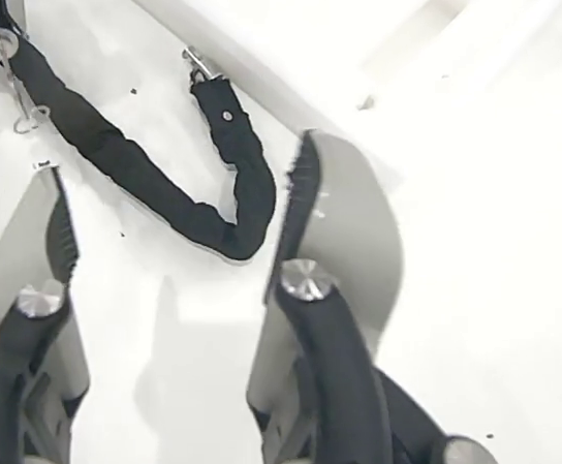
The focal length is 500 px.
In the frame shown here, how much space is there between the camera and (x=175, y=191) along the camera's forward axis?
1.025 ft

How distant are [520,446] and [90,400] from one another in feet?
0.81

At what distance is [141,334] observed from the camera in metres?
0.30

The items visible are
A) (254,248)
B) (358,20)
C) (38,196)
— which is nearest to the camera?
(38,196)

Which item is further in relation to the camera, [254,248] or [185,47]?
[185,47]

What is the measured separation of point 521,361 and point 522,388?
1.5 centimetres

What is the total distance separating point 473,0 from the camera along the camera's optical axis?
34.9cm

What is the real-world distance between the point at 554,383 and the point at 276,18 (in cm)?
28.4

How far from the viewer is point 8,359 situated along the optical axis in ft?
0.24

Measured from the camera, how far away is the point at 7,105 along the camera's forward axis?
0.32 m

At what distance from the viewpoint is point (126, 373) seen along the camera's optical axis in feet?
0.96

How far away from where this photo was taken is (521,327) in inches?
12.87

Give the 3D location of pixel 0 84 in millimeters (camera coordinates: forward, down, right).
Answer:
(327, -109, -211)

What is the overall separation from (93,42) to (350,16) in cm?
19.2

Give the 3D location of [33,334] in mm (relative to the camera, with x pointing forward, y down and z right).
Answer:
(77, 17, -41)

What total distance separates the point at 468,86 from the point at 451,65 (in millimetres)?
18

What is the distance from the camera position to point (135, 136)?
329mm

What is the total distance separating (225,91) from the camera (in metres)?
0.33

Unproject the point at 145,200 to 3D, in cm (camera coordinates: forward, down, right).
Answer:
(31.0, -1.9, -9.0)

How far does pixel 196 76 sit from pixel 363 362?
11.83 inches

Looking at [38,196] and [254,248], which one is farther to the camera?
[254,248]

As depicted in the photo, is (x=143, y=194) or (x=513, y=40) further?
(x=513, y=40)

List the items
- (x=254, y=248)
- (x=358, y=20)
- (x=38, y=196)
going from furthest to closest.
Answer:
(x=358, y=20), (x=254, y=248), (x=38, y=196)
